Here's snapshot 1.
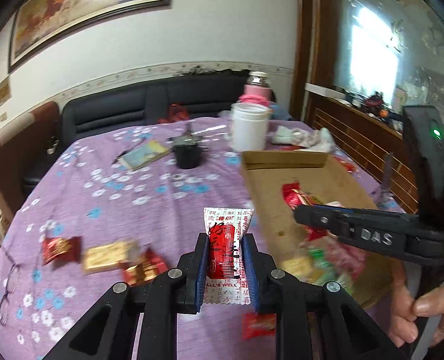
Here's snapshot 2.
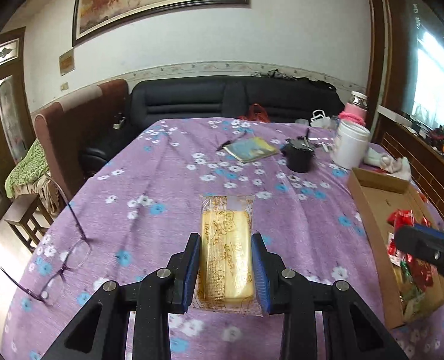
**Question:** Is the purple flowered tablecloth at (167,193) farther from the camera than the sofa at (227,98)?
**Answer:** No

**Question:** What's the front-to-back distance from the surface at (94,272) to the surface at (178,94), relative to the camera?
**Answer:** 113.6 cm

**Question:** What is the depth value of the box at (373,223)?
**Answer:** 20.0 cm

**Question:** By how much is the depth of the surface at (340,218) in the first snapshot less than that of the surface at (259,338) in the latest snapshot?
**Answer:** 2.5 cm

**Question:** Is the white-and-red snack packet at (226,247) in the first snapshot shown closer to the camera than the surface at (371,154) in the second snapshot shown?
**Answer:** Yes

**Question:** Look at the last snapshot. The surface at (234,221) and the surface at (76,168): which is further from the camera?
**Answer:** The surface at (76,168)

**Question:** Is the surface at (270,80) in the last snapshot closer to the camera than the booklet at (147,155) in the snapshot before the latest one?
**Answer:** No

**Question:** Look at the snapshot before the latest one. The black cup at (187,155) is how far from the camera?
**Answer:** 35.4 cm

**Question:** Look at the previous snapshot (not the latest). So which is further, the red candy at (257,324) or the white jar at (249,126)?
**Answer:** The white jar

